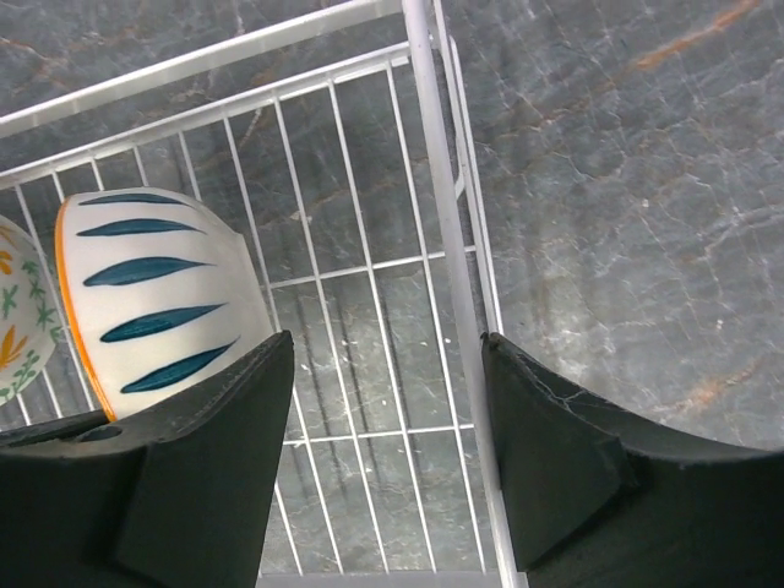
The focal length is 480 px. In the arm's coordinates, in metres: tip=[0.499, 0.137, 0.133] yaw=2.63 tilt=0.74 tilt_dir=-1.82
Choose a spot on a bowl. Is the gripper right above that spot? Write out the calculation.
Bowl: pixel (162, 293)
Spot straight below the gripper: (437, 288)
Gap right in the picture ~ -0.064 m
Gap up in the picture ~ 0.019 m
Picture right, in the arm's axes = (cos(yaw), sin(yaw)) = (cos(2.63), sin(2.63)) = (-0.872, 0.490)
Picture up, in the arm's axes = (-sin(yaw), cos(yaw)) = (-0.490, -0.872)
Move = gap right * picture right + gap up * picture up = -0.064 * (-0.872, 0.490) + 0.019 * (-0.490, -0.872) = (0.046, -0.048) m
Target = tip + move = (0.499, 0.137) + (0.046, -0.048) = (0.545, 0.089) m
Distance to move = sqrt(0.046**2 + (-0.048)**2) = 0.066 m
Lined up (within 0.02 m)? 0.066 >= 0.02, so no
